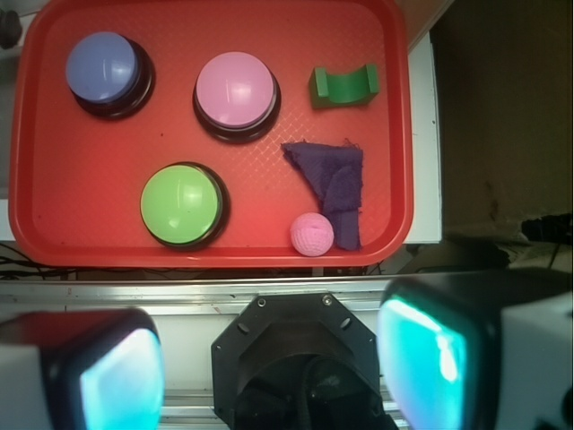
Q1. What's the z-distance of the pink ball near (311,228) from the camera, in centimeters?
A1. About 26.4 centimeters.

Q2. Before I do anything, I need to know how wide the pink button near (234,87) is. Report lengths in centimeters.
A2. About 7.1 centimeters.

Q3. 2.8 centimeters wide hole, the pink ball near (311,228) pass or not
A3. No.

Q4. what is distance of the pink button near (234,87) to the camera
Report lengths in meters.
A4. About 0.264 meters.

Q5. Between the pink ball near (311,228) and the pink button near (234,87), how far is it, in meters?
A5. About 0.145 meters.

